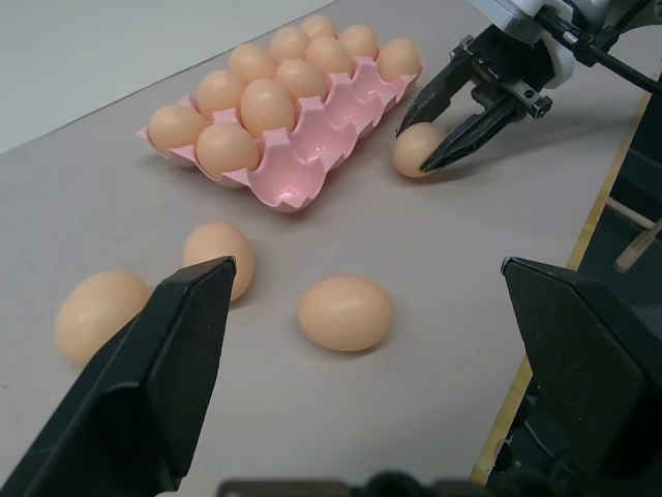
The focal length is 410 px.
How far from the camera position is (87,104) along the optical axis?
13.78 inches

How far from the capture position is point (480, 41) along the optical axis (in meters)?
0.287

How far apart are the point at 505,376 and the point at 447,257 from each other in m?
0.079

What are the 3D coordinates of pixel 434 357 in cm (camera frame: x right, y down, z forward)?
(5.4, 5.6, 21.4)

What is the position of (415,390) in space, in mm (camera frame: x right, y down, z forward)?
(42, 70, 202)

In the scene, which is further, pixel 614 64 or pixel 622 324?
pixel 614 64

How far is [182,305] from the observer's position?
0.071 m

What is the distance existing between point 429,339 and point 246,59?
0.254 metres

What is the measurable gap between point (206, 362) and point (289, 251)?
176 millimetres

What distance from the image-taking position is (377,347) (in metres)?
0.216

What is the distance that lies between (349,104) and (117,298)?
0.222 meters

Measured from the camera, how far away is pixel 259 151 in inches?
10.97

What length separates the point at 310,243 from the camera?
0.260m

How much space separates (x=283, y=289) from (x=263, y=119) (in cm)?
12.3

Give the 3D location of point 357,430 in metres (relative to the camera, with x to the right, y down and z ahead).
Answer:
(0.012, 0.084, 0.189)

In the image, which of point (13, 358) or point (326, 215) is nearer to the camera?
point (13, 358)

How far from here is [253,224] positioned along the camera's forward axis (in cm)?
26.9

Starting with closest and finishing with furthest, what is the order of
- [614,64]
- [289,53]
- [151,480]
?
[151,480]
[614,64]
[289,53]

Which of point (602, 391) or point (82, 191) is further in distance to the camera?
point (82, 191)

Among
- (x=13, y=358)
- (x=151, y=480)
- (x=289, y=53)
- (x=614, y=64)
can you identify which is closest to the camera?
(x=151, y=480)

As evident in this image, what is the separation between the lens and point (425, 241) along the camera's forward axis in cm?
26.4

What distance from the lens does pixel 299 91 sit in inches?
11.95

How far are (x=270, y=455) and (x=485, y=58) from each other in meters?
0.282
